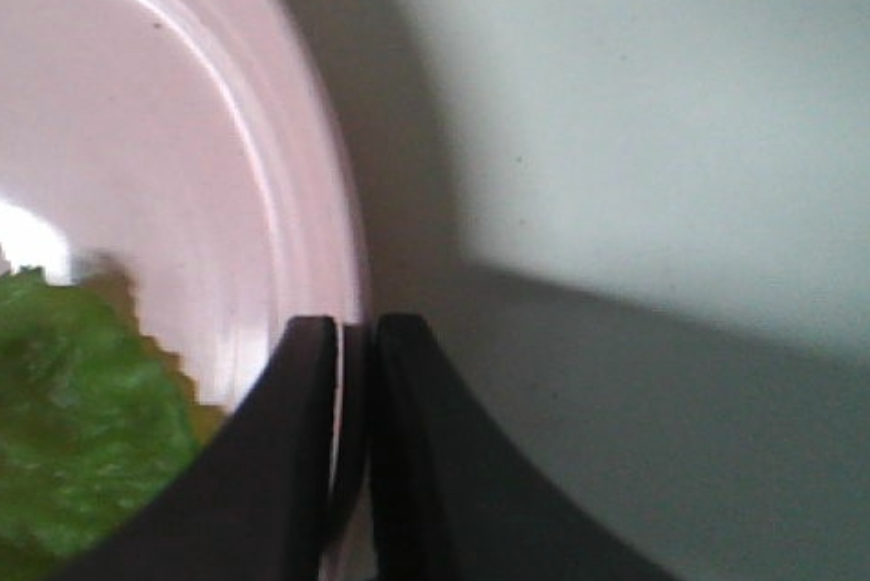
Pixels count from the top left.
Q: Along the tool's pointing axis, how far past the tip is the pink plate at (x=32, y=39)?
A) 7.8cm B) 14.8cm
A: A) 7.8cm
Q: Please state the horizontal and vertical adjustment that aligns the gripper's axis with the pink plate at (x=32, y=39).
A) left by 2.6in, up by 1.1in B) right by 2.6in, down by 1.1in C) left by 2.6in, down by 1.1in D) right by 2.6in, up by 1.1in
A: A) left by 2.6in, up by 1.1in
